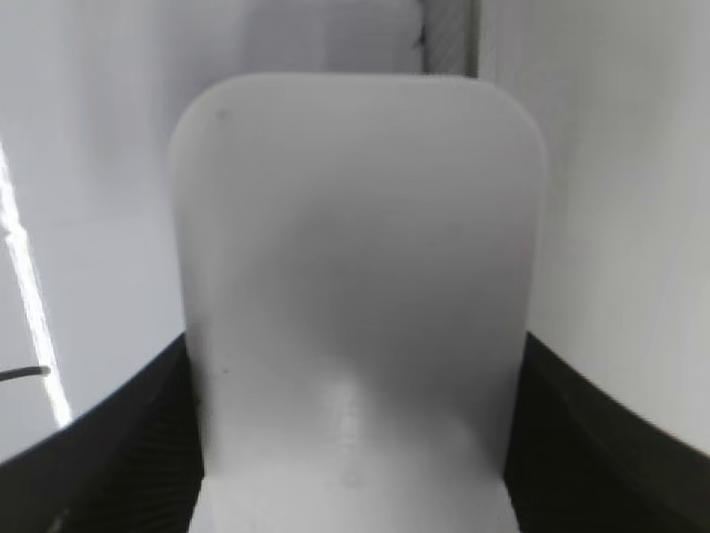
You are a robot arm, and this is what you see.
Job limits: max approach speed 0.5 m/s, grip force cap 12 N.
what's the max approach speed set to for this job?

The max approach speed is 0.5 m/s.

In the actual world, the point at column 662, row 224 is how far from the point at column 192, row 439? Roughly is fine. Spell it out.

Fifteen centimetres.

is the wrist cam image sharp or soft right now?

Soft and a bit blurry

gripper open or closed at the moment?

Can't tell, the grey object hides the area between the jaws

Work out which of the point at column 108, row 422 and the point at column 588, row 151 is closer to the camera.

The point at column 108, row 422.

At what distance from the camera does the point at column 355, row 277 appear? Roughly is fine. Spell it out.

Ten centimetres.

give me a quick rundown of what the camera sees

A large pale grey object with rounded corners fills the middle of the view, with dark gripper parts on either side of it at the bottom. Behind it are light grey and off-white surfaces, with a bright white streak and the end of a thin dark strand at the left.

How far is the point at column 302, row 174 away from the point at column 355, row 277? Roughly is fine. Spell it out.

Two centimetres.

